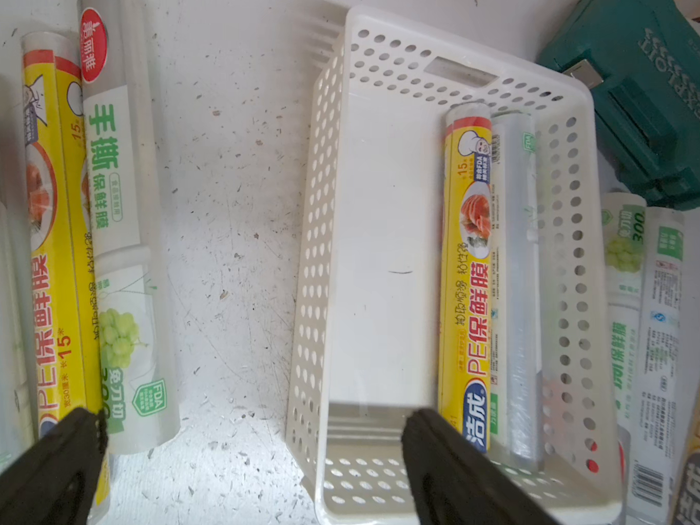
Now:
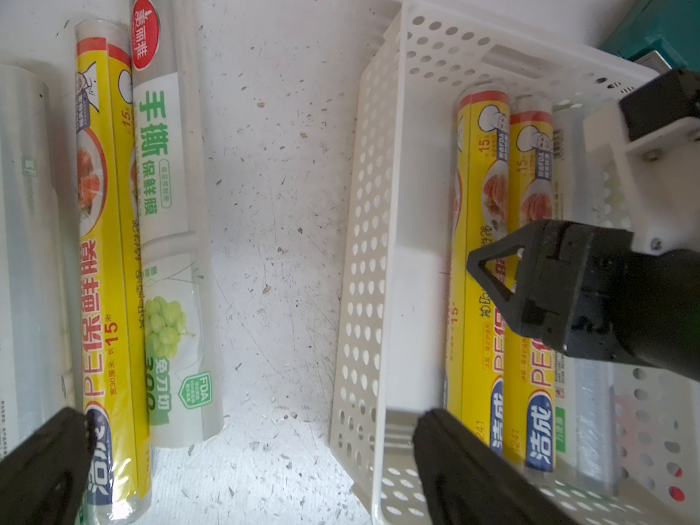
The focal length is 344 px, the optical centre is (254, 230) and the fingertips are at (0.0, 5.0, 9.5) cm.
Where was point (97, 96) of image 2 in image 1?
[44, 110]
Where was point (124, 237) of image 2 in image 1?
[76, 251]
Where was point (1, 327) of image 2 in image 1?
out of view
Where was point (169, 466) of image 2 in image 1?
[128, 470]
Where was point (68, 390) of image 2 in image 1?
[22, 404]
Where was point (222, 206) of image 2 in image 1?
[178, 215]
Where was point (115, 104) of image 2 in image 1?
[63, 118]
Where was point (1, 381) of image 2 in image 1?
out of view
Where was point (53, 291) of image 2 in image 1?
[3, 307]
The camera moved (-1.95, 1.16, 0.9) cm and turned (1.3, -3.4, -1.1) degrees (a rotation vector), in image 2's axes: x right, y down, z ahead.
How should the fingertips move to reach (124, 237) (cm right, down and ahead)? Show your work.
In image 1: (76, 251)
Lens distortion: small
Without the rotation = (76, 251) rotated by (-1.3, 3.4, 1.1) degrees = (100, 255)
Shift in x = 100 − 124 = -24 px
Pixels from centre = 100 − 254 = -154 px
Depth = (focal length × move right − pixels from centre × move ahead) / shift = (344 × (-1.95) − (-154) × 0.9) / (-24) = (-670.8 − (-138.6)) / (-24) = -532.2 / (-24) = 22.2 cm
Right of the camera = (x − centre x) × depth / focal length = (124 − 254) × 22.2 / 344 = -8.4 cm
Down from the camera = (y − centre y) × depth / focal length = (237 − 230) × 22.2 / 344 = 0.5 cm
Offset = (right, down, depth) − fingertips = (-8.4, 0.5, 22.2) − (0.0, 5.0, 9.5) = (-8.4, -4.5, 12.7) cm
Is that point where the fingertips would close? no
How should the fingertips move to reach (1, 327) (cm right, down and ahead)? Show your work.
In image 1: out of view, so can't triangulate
Estimated depth ≈ 19.5 cm
Right of the camera ≈ -14.4 cm
Down from the camera ≈ 5.1 cm
Offset = (right, down, depth) − fingertips = (-14.4, 5.1, 19.5) − (0.0, 5.0, 9.5) = (-14.4, 0.1, 10.0) cm
Is that point where the fingertips would close? no
